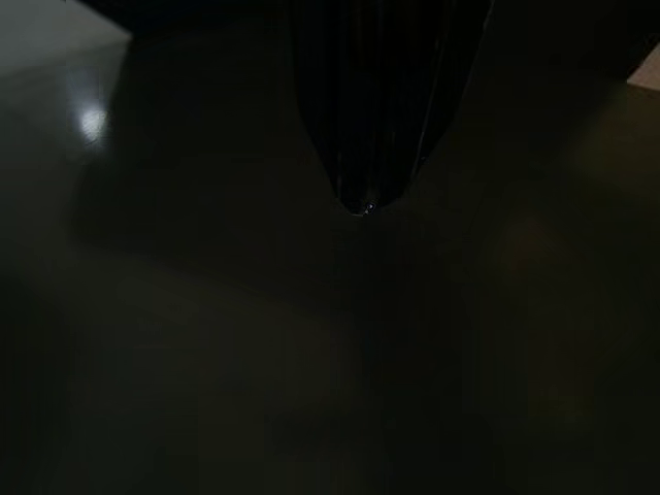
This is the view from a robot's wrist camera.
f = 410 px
Distance of the spot at (385, 135) from the lens?
(a) 7.3 cm (b) 3.7 cm (c) 27.5 cm (d) 14.1 cm
a
Give the depth of the spot at (372, 147) relative to the camera.
(a) 7.6 cm (b) 5.1 cm
a
The spot at (385, 135) from the spot at (372, 147), distance?
0.4 cm
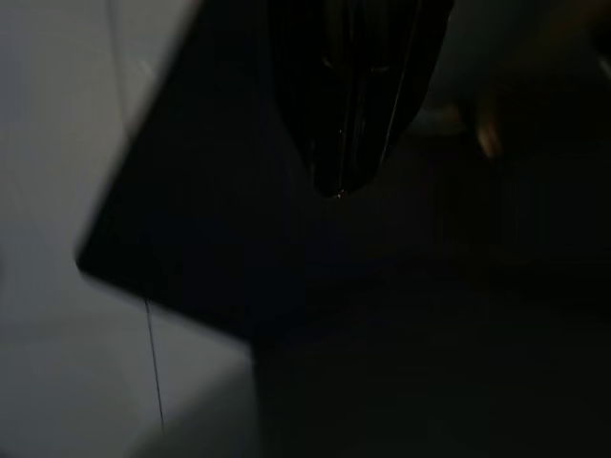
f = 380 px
Distance of the spot at (341, 171) from the lens?
(a) 9.0 cm (b) 2.1 cm (c) 4.4 cm
a
Give the depth of the spot at (215, 396) relative to the camera.
(a) 80.2 cm (b) 135.3 cm
a
The spot at (246, 362) from the spot at (87, 238), distance?
(a) 64.7 cm (b) 39.3 cm
b
